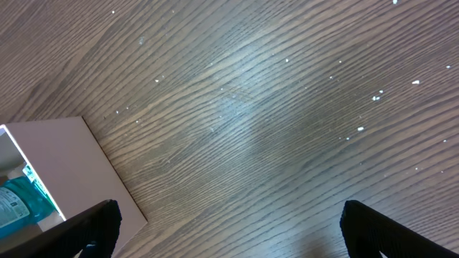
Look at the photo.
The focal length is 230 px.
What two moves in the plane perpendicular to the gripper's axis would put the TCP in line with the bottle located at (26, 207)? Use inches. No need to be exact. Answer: 11 in to the left, 7 in down
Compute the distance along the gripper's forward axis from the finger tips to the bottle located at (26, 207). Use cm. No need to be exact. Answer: 18 cm
